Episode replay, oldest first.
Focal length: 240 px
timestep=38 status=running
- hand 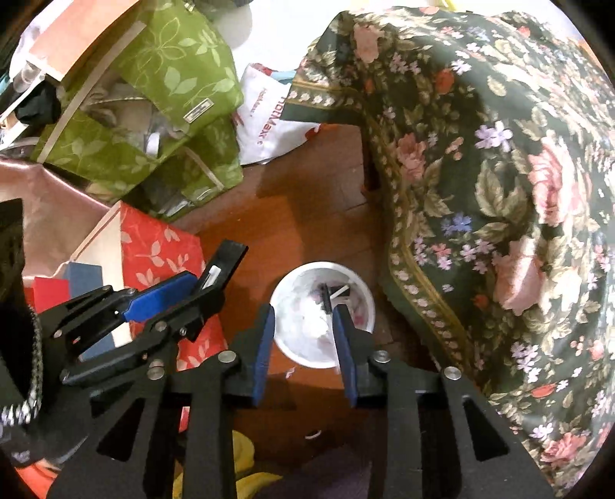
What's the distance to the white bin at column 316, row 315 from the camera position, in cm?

56 cm.

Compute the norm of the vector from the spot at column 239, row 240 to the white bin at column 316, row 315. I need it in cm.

32 cm.

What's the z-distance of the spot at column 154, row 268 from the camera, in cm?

47 cm.

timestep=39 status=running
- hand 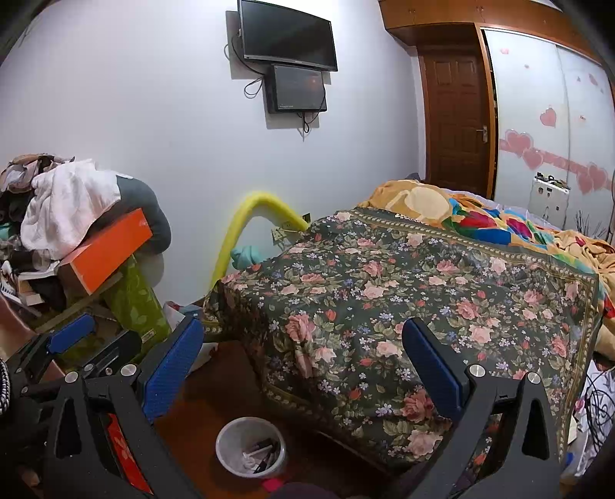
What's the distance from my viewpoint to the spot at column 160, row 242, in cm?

86 cm.

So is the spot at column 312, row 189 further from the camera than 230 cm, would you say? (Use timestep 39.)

No.

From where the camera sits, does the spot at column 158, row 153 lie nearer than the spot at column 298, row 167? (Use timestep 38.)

Yes.

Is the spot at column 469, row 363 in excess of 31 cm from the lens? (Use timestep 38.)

No.

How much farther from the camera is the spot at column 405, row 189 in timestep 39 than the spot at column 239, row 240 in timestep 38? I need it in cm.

17 cm.

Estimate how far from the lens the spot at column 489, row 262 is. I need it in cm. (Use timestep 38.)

14 cm.

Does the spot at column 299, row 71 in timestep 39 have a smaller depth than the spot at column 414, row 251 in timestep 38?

No.

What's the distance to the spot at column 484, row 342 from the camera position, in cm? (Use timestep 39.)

33 cm.

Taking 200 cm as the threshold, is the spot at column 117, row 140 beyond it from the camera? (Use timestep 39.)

No.

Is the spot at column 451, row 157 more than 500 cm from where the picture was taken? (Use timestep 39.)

No.

